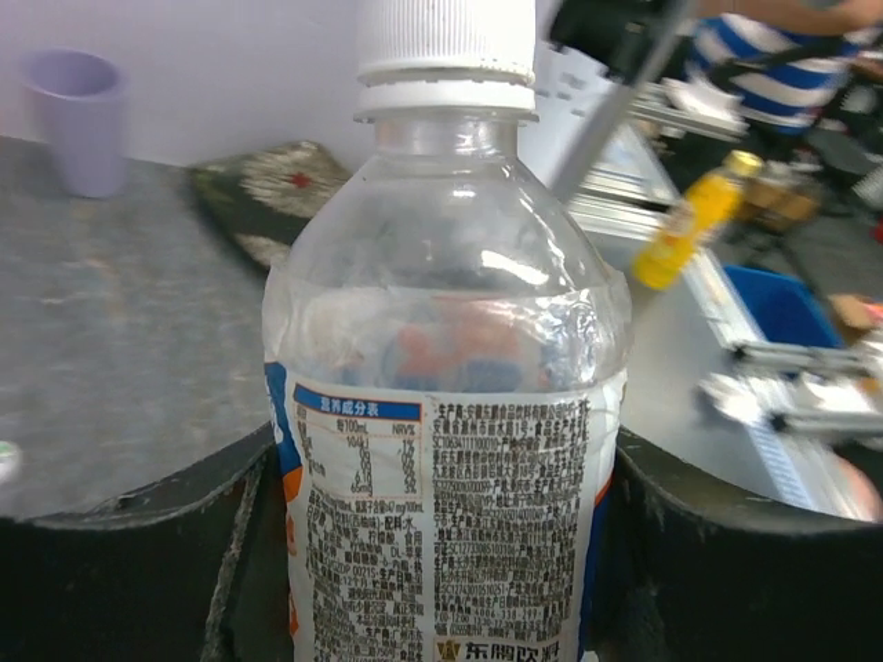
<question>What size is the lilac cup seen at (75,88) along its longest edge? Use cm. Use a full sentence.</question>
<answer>Measured along its longest side, the lilac cup seen at (75,88) is about 14.2 cm.</answer>
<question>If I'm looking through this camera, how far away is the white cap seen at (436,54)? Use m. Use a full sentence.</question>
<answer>The distance between the lens and the white cap seen at (436,54) is 0.078 m.</answer>
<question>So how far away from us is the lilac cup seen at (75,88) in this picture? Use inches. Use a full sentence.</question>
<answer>The range from the camera to the lilac cup seen at (75,88) is 21.2 in.</answer>
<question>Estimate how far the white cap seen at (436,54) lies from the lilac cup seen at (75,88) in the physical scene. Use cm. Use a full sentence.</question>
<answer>The straight-line distance between the lilac cup seen at (75,88) and the white cap seen at (436,54) is 63.0 cm.</answer>
